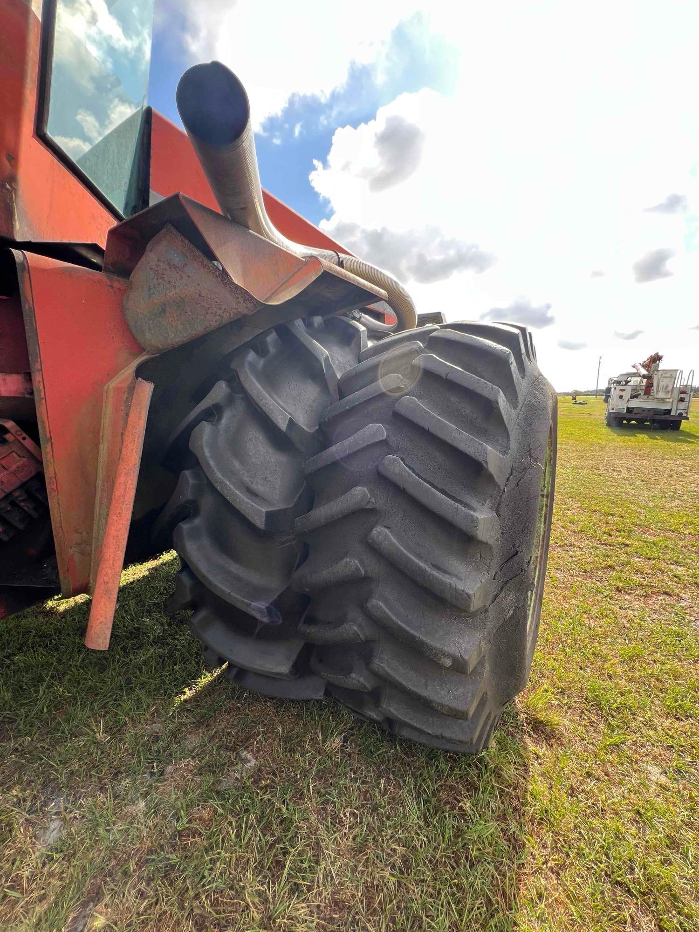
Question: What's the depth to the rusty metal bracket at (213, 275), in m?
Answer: Approximately 1.625 m

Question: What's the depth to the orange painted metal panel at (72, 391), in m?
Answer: Approximately 1.633 m

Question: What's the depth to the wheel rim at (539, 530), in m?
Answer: Approximately 2.552 m

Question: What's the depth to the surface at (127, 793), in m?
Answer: Approximately 1.675 m

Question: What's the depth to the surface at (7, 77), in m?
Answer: Approximately 1.630 m

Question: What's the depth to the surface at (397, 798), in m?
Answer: Approximately 1.684 m

